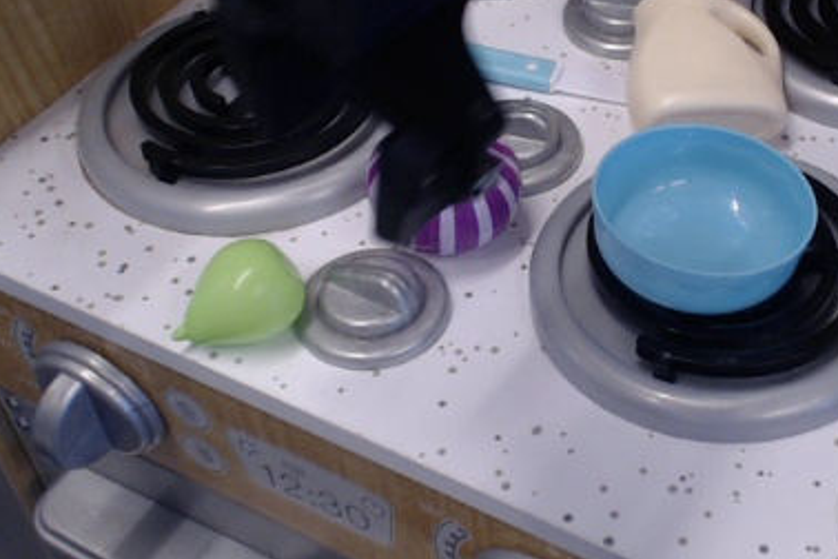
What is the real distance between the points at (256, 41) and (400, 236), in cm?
6.5
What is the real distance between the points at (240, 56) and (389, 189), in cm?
5.8
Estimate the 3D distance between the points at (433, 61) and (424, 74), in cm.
0.5
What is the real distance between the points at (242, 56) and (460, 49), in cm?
7.0
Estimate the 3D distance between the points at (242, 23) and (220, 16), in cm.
0.8
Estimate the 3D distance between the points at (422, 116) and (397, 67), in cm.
1.4
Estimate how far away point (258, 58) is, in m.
0.369
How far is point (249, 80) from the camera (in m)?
0.372
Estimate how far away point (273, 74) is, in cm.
38.0
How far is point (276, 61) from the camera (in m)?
0.376
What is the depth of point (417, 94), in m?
0.322
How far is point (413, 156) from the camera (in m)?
0.331
